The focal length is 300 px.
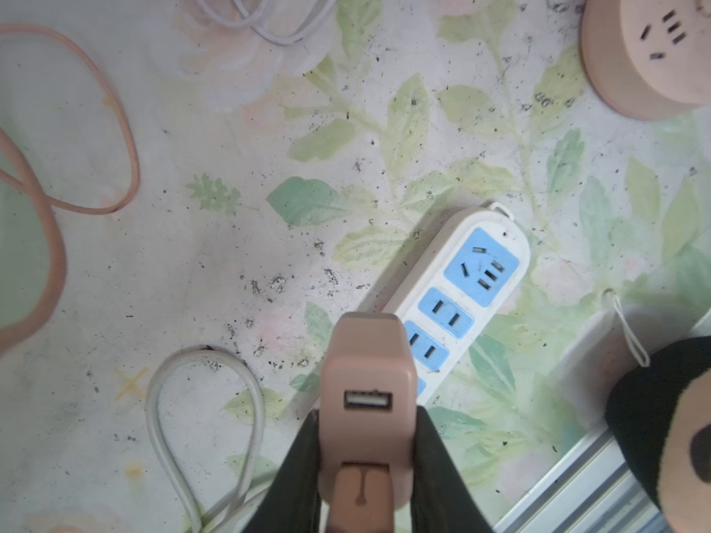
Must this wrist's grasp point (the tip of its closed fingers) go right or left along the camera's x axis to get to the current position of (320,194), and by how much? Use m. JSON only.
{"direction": "left", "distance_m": 0.026}

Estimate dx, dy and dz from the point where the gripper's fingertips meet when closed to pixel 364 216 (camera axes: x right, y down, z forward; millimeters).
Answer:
(3, -80, 105)

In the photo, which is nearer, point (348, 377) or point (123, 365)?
point (348, 377)

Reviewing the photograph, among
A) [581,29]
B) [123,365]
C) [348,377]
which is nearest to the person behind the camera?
[348,377]

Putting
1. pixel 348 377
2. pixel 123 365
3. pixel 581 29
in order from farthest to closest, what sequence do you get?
pixel 123 365, pixel 581 29, pixel 348 377

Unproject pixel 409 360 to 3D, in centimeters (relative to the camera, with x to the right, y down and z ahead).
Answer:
(1.4, 2.3, 7.8)

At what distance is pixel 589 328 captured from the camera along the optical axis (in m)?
0.21

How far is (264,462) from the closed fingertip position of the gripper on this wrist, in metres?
0.17

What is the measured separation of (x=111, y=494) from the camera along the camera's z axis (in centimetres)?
23.6

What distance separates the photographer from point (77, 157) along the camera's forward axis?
0.651 feet

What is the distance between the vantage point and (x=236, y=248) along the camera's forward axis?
0.674 ft

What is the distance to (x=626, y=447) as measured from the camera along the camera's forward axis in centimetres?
18.6

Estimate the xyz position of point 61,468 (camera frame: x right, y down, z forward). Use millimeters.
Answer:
(-216, 139, 234)

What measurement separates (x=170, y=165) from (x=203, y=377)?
13.7 cm

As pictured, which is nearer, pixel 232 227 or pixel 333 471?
pixel 333 471

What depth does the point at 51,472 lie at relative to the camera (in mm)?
234

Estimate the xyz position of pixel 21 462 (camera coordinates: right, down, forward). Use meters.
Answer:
(-0.244, 0.134, 0.233)

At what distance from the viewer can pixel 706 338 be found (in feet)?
0.59

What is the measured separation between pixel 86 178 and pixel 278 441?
0.21 m

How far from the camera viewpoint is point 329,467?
7.9 cm

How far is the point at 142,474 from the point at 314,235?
21.1 cm

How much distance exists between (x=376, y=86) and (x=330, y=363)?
0.564ft

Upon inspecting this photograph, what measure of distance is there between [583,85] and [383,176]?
5.55 inches

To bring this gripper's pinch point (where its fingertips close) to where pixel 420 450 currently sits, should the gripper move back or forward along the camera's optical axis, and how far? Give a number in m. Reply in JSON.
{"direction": "back", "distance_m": 0.017}

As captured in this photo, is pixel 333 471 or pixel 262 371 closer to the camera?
pixel 333 471

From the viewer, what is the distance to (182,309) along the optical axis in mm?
213

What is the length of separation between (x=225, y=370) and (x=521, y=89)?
0.881 feet
